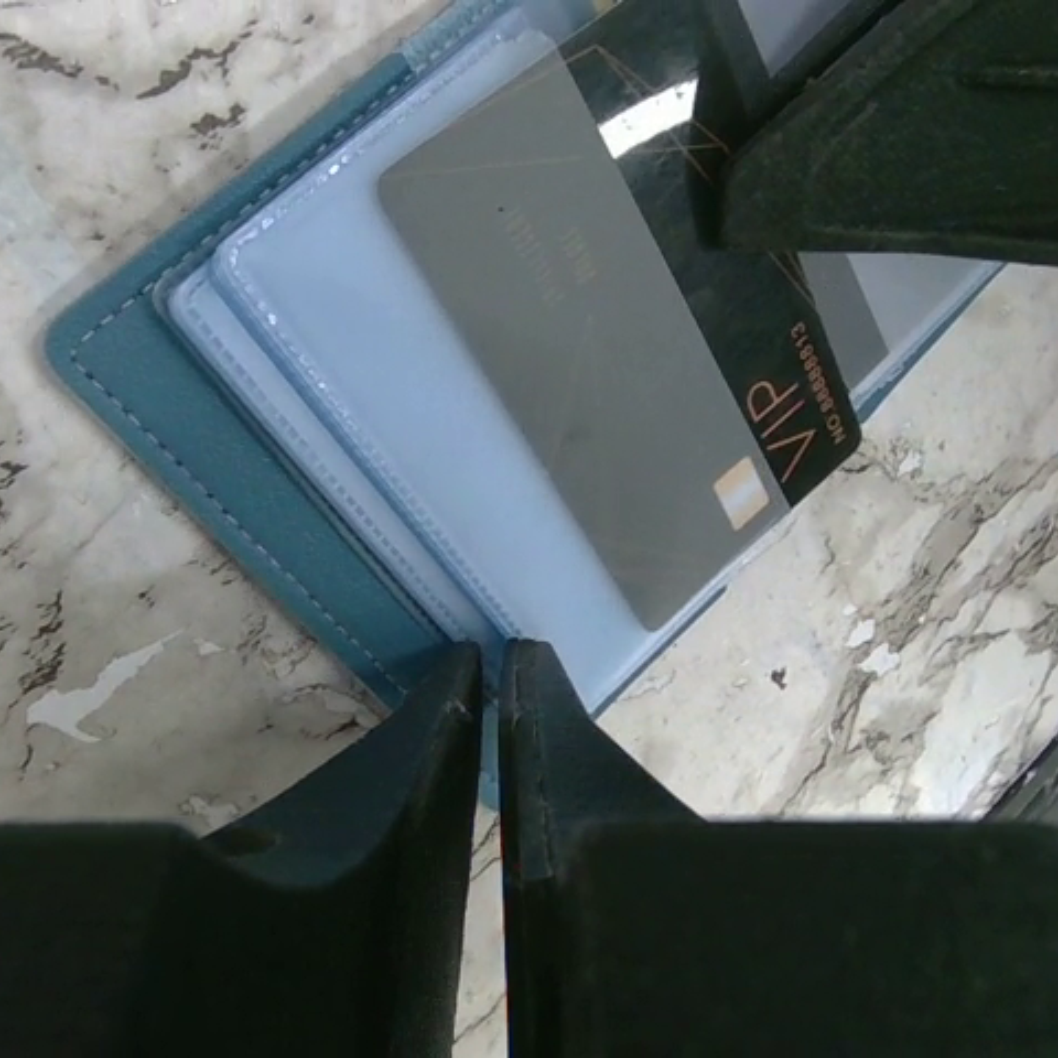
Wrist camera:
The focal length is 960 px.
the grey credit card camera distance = 5.1 inches
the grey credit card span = 3.2 inches
